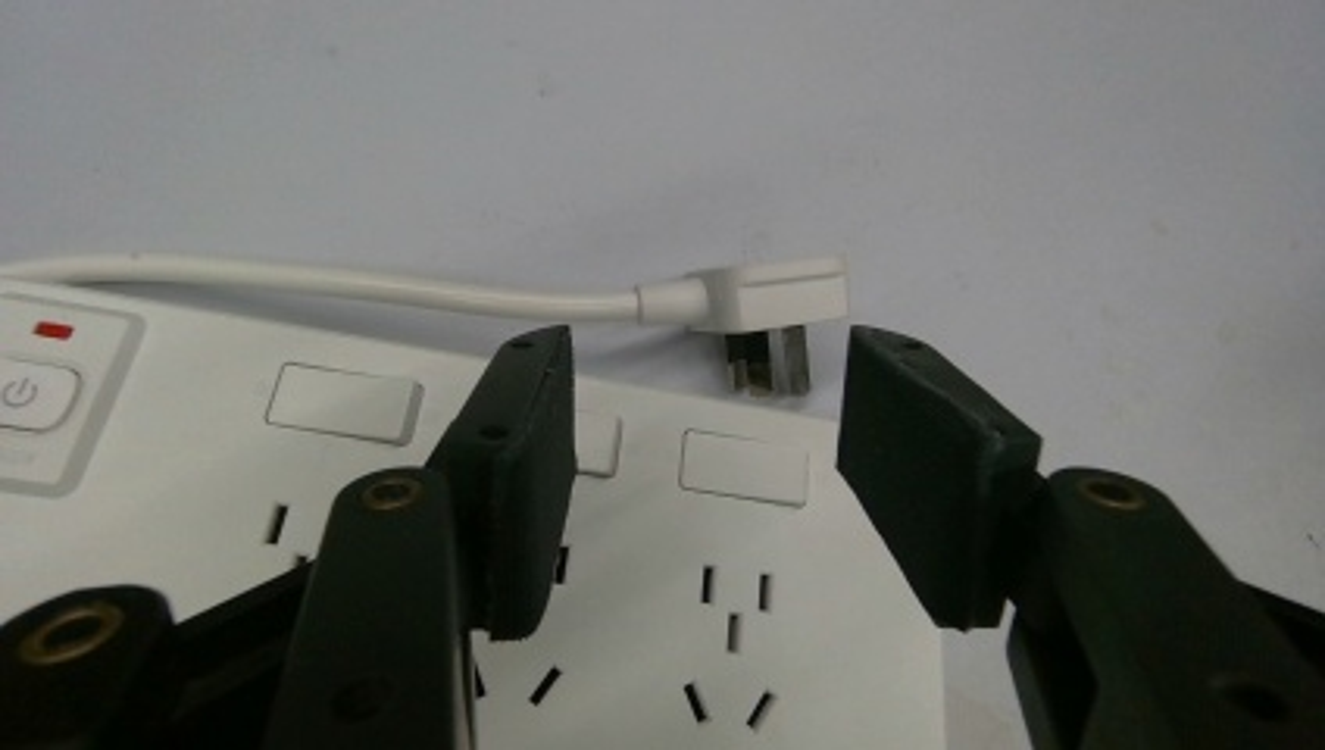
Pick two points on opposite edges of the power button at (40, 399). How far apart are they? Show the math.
Physical span ≈ 1.3 cm
Endpoints: (40, 364), (40, 429)
Span in pixels = 429 - 364 = 65 px
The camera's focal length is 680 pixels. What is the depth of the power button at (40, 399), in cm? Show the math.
Depth = focal length · physical span / span in pixels = 680 · 1.3 / 65 = 13.6 cm
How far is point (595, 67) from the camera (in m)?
0.218
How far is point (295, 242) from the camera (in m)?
0.180
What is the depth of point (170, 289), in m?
0.167
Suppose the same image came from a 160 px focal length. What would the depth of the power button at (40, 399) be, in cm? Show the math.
Depth = focal length · physical span / span in pixels = 160 · 1.3 / 65 = 3.2 cm
